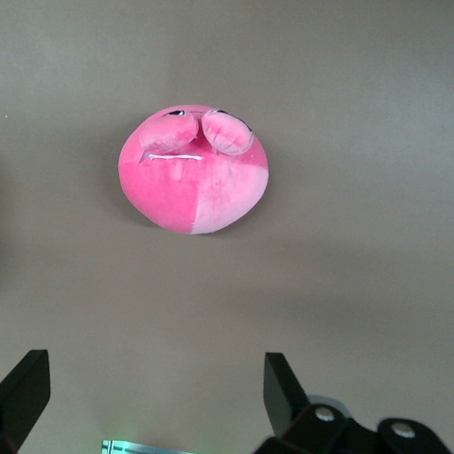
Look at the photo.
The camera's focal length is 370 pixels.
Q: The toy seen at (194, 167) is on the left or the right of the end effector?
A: Right.
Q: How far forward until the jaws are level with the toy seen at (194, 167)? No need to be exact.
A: About 0.25 meters.
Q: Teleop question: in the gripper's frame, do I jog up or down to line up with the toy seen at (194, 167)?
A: Up.
